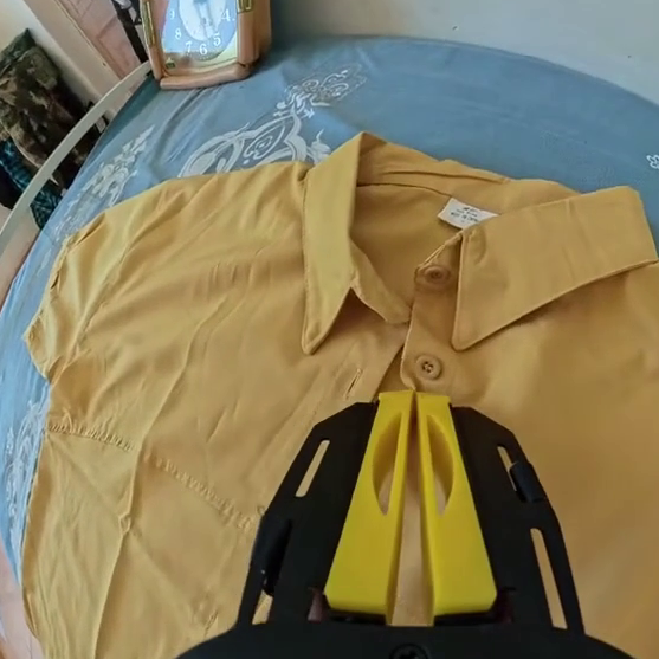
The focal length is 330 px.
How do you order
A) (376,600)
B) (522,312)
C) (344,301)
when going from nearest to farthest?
1. (376,600)
2. (522,312)
3. (344,301)

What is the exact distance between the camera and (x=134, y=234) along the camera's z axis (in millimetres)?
390

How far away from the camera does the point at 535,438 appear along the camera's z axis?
0.491 ft

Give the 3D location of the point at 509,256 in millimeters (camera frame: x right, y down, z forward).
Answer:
(106, -49, 182)

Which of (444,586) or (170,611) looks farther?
(170,611)

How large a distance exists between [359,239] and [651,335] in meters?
0.216

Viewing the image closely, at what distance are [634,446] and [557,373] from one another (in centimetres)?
6.7

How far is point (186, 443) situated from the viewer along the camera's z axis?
9.69 inches

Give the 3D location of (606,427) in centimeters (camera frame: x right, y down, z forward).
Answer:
(15.7, 5.0, 13.8)

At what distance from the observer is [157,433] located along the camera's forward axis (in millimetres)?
261

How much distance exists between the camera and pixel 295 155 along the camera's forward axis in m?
0.340

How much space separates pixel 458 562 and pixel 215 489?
0.213 meters

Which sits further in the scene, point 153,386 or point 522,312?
point 153,386

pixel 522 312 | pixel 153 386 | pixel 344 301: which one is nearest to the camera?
pixel 522 312

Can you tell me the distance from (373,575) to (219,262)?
0.956 ft

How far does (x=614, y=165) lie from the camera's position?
0.208 m

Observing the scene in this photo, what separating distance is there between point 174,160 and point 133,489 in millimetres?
433

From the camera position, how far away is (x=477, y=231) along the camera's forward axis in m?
0.190

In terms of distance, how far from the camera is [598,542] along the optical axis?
114 millimetres

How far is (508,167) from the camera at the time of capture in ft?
0.791

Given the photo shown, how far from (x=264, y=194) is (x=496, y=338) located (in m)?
0.247

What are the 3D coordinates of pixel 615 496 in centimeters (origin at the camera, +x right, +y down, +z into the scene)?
(15.7, 8.8, 12.0)

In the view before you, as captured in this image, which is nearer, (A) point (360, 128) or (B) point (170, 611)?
(B) point (170, 611)
